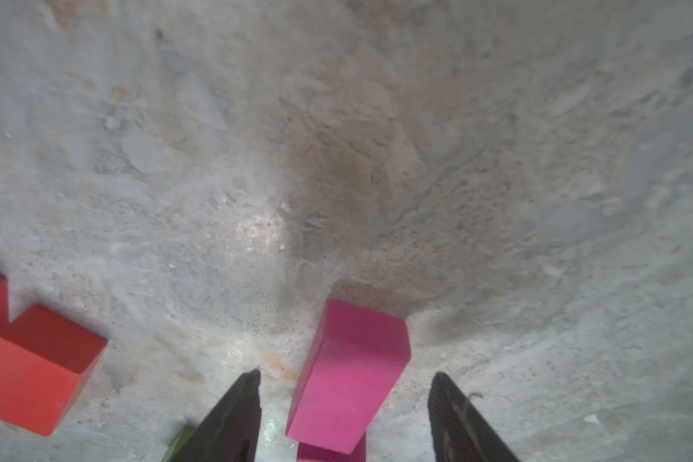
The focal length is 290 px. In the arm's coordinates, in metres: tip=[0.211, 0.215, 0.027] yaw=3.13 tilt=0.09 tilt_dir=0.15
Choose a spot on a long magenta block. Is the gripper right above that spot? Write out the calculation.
Long magenta block: pixel (347, 374)
Spot straight below the gripper: (346, 376)
Offset right in the picture ≈ 0.000 m
Offset up in the picture ≈ 0.001 m
Picture right, in the arm's axes = (cos(yaw), sin(yaw)) = (cos(3.13), sin(3.13)) = (-1.000, 0.012)
Picture up, in the arm's axes = (-sin(yaw), cos(yaw)) = (-0.012, -1.000)
Move = offset right × picture right + offset up × picture up = 0.000 × (-1.000, 0.012) + 0.001 × (-0.012, -1.000) = (0.000, -0.001) m
New position = tip + move = (0.211, 0.215) + (0.000, -0.001) = (0.211, 0.214) m
Length of the move = √(0.000² + (-0.001)²) = 0.001 m
Lined up (within 0.02 m)? 0.001 < 0.02, so yes
